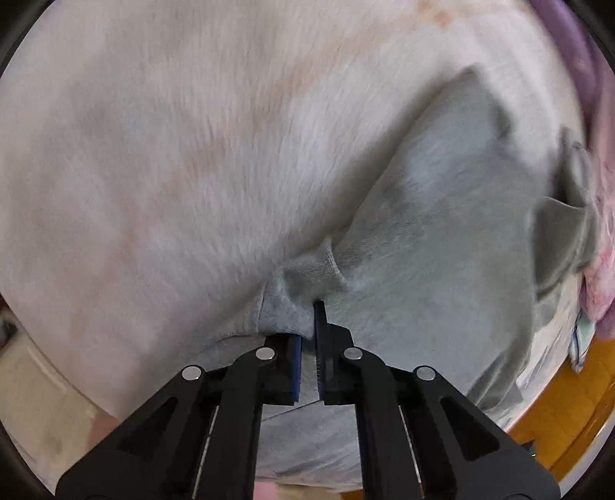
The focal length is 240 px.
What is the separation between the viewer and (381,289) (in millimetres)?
107

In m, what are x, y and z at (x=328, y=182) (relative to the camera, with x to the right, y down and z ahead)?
(0.008, -0.025, 0.086)

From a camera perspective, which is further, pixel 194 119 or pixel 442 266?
pixel 442 266

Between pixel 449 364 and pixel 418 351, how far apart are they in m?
0.041

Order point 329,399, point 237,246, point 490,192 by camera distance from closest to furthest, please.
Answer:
point 329,399 < point 237,246 < point 490,192

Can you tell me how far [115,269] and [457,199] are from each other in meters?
0.168

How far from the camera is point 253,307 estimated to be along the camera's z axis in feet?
0.299

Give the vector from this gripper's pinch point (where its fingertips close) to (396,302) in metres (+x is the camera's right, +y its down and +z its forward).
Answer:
(0.045, -0.008, -0.019)

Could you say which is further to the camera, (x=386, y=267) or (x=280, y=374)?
(x=386, y=267)

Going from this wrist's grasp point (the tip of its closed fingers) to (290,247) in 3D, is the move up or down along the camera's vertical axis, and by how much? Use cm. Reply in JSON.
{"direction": "up", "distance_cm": 3.5}

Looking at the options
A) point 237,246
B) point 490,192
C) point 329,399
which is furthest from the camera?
point 490,192

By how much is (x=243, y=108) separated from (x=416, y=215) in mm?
85

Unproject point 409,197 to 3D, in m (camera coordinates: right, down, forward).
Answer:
(0.045, -0.023, 0.094)

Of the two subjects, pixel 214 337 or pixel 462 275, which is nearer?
pixel 214 337

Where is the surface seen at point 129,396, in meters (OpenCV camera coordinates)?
(-0.116, 0.096, 0.097)

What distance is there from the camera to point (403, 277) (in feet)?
0.353

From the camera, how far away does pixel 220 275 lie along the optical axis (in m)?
0.088

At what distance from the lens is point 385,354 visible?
117mm

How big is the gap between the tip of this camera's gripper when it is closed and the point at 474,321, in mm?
120

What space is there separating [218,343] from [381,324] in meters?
0.079

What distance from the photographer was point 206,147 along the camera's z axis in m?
0.072

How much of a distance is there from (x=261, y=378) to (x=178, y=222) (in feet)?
0.204

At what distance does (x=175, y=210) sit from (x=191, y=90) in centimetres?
4.5

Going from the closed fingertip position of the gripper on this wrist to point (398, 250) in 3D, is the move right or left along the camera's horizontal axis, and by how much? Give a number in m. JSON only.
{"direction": "right", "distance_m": 0.041}

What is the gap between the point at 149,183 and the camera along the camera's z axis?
7.1 centimetres

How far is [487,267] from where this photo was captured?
0.122 meters

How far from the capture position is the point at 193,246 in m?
0.082
